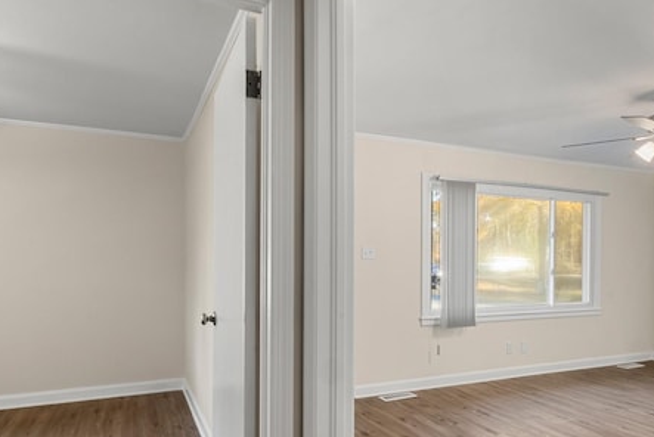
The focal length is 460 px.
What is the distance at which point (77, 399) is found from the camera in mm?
3964

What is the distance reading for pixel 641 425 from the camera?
11.0ft

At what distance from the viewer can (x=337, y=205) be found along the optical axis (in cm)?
134

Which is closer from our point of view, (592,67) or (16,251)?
(592,67)

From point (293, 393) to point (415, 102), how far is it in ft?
8.55

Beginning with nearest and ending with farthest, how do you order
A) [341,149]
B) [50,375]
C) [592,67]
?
[341,149] < [592,67] < [50,375]

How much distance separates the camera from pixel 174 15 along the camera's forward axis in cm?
225

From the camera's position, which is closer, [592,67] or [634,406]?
[592,67]

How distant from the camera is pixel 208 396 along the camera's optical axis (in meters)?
2.94

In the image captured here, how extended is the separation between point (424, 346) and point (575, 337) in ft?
6.74

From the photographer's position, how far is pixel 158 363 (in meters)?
4.25

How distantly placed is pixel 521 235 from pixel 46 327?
4.74 m

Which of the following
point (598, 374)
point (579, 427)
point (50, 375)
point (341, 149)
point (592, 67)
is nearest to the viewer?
point (341, 149)

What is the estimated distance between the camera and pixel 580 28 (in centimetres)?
231

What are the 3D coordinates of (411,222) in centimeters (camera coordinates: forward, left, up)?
(442, -81, -4)

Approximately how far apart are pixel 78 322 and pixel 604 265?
561 centimetres

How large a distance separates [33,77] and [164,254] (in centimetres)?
182

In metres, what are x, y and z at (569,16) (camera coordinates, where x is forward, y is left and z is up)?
(2.20, -1.13, 0.93)

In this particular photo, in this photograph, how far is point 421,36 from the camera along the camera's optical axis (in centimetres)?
242

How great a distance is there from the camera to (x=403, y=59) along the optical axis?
2.71m

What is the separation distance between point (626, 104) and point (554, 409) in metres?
2.48

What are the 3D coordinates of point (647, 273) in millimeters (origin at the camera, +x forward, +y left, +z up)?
(5620, -4021, -699)
